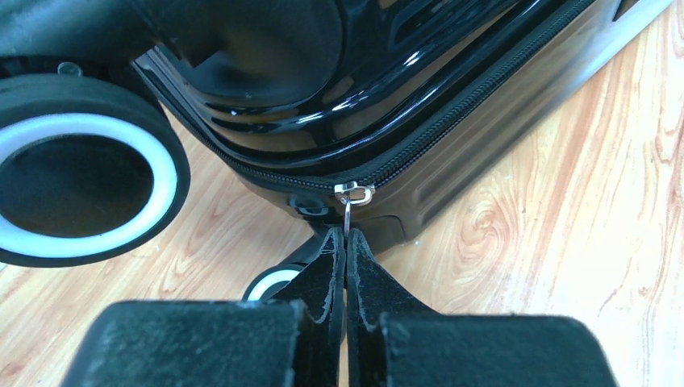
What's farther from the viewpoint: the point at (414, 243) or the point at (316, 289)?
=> That would be the point at (414, 243).
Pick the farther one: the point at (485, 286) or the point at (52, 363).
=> The point at (52, 363).
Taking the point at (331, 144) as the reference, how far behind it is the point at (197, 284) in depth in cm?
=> The point at (197, 284) is 14.2 cm farther back.
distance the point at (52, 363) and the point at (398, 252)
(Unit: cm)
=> I get 28.7 cm.
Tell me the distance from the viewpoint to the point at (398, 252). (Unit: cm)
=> I'd estimate 24.2 cm.
